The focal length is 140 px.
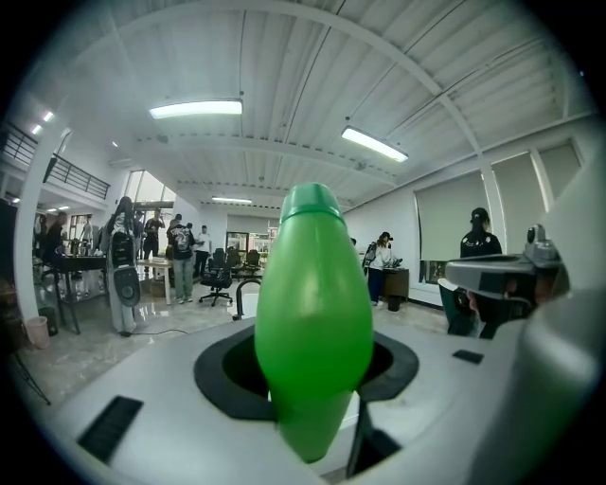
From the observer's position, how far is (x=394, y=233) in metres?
3.423

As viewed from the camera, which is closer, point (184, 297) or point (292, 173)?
point (184, 297)

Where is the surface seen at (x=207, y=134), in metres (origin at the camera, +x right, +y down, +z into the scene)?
(-1.631, -1.833, 1.794)

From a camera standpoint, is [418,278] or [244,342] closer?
[244,342]

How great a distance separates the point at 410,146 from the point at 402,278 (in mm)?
2782

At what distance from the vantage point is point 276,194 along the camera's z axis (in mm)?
4026

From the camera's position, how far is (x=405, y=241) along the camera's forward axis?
3.117 m

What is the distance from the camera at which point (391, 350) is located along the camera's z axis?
99mm

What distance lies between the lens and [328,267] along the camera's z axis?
3.76 inches

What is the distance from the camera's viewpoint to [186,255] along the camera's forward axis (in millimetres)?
2314

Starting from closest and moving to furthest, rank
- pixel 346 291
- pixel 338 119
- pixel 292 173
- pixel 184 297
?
pixel 346 291 < pixel 338 119 < pixel 184 297 < pixel 292 173

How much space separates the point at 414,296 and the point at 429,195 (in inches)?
94.12

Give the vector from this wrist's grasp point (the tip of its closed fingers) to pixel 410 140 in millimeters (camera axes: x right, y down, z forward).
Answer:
(1772, -1778, 1648)

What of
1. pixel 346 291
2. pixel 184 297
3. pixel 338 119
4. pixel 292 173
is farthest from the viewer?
pixel 292 173

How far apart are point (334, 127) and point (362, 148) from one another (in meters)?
0.699

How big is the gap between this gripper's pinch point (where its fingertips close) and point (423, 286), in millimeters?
3776

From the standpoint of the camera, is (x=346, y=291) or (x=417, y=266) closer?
(x=346, y=291)

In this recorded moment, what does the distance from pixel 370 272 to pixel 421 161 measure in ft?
8.532

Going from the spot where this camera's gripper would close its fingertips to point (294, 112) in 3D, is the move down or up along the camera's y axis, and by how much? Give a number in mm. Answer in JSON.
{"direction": "up", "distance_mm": 1865}

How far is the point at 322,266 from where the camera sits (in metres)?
0.095

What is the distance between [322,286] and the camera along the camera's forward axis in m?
0.092

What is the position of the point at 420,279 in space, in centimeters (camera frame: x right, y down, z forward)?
(270.6, 85.6, 272.6)

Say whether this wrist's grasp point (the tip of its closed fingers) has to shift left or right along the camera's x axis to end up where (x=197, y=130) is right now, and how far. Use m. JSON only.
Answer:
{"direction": "left", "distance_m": 1.762}

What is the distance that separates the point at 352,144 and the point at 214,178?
341.2 cm

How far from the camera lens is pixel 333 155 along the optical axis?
2.461 metres

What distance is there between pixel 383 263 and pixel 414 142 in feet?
7.908

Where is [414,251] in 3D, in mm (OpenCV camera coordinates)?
(2599, 198, 2892)
